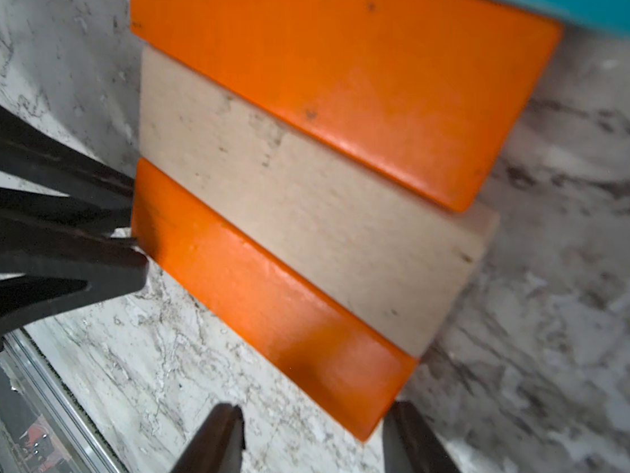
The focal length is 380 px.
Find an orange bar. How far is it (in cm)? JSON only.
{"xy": [327, 351], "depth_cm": 8.0}
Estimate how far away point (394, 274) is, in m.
0.067
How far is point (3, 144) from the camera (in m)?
0.094
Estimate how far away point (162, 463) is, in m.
0.213
